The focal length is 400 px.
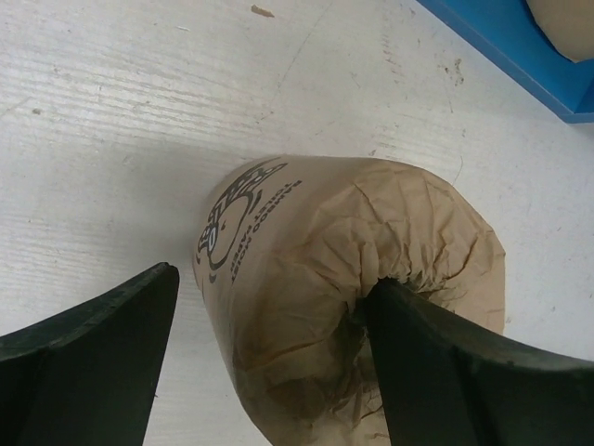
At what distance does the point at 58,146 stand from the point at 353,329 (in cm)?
16.8

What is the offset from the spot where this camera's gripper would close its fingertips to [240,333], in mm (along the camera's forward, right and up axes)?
(-32, -6, -13)

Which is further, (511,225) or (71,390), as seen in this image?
(511,225)

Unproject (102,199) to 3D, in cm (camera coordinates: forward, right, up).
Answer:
(20.5, -10.1, 1.2)

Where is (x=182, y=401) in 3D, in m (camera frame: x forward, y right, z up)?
(0.239, -0.070, -0.109)

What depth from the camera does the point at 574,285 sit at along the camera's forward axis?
0.32 m

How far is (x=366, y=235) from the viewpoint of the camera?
0.386 ft

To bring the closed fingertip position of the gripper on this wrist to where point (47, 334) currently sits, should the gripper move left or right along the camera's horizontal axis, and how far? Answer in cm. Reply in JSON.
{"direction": "left", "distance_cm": 4.1}

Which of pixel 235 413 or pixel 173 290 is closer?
pixel 173 290

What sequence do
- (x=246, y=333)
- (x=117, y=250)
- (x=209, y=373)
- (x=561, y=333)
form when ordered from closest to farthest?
(x=246, y=333), (x=117, y=250), (x=209, y=373), (x=561, y=333)

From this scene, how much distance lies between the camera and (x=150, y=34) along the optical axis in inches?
7.78

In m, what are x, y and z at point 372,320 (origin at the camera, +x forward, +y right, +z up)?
(0.126, 0.024, -0.030)

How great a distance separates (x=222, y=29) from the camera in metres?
0.21

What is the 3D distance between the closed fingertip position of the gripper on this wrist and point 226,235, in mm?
23

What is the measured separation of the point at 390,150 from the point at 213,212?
4.65 inches

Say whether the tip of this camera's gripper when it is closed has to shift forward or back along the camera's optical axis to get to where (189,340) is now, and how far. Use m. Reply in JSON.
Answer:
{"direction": "forward", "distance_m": 0.084}

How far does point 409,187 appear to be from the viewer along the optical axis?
0.12 meters

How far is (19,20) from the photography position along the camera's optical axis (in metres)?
0.18

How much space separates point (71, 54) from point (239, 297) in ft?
0.50

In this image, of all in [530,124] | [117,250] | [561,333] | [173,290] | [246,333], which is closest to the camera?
[246,333]

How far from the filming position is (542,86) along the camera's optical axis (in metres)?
0.26

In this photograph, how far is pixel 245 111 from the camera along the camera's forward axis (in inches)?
8.62

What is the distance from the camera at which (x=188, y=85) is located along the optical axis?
208 mm

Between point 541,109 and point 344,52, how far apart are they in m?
0.15

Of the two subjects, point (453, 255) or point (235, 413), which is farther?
point (235, 413)

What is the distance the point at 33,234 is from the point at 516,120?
30.1 cm

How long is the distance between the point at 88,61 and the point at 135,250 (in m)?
0.10
